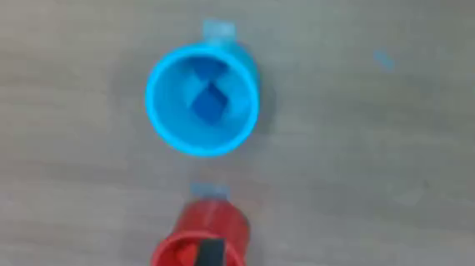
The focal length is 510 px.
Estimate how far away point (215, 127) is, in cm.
48.7
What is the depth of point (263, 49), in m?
0.495
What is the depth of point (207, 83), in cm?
50.0
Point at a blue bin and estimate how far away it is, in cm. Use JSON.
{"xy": [202, 87], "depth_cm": 50.3}
